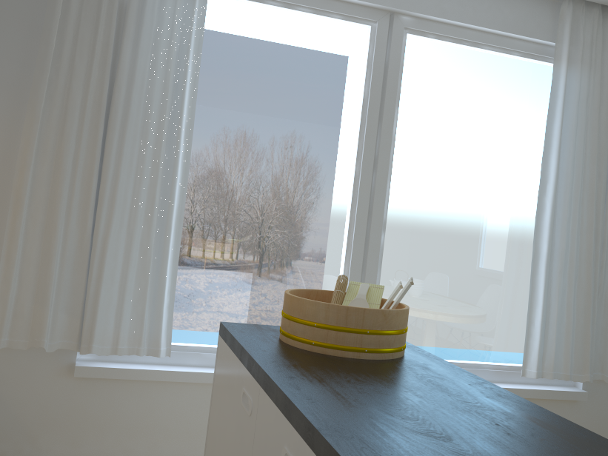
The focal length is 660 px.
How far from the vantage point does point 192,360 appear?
3210 mm

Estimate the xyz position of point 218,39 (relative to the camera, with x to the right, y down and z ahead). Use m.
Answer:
(-0.42, -0.94, 3.20)

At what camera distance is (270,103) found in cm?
329

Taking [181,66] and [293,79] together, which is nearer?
[181,66]

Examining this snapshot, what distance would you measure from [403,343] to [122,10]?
2024 mm

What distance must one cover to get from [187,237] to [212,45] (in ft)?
3.16

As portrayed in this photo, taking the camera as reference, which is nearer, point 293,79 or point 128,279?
point 128,279

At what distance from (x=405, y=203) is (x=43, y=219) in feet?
5.97

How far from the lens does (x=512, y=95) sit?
3.69m

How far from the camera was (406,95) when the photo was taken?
3508 mm

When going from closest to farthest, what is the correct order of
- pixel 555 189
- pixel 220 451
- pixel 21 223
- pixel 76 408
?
pixel 220 451 → pixel 21 223 → pixel 76 408 → pixel 555 189

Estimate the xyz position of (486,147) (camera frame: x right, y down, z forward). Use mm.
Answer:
(1023, -450, 3659)

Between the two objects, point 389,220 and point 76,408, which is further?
point 389,220

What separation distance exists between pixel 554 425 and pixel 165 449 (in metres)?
2.19

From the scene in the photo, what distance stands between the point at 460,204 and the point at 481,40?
920mm

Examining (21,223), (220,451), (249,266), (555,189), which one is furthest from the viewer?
(555,189)

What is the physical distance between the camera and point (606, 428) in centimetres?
384

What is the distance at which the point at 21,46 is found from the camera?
2.86m

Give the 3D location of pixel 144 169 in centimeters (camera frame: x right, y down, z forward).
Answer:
(-72, -27, 294)

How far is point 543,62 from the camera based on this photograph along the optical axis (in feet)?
12.3

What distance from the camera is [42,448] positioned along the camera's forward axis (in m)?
2.98

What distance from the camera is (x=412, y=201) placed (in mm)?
3544

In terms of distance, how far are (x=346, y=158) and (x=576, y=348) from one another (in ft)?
5.32
